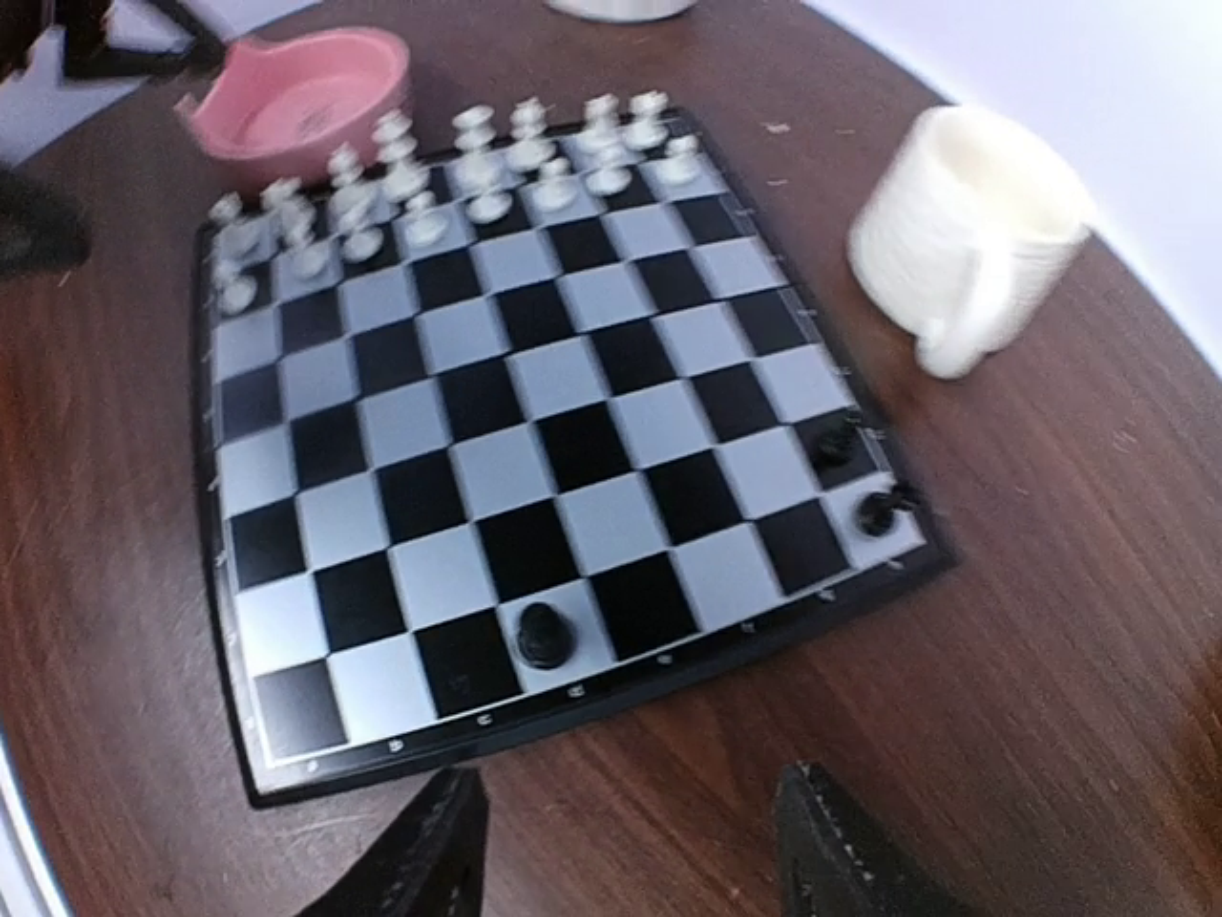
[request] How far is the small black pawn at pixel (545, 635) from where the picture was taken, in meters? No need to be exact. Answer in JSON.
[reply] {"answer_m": 0.21}
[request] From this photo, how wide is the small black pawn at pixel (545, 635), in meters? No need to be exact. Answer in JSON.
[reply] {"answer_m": 0.02}
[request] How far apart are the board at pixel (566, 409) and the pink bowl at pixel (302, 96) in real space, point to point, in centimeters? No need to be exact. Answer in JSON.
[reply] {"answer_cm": 29}
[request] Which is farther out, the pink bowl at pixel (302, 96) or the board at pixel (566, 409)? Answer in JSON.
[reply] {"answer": "pink bowl"}
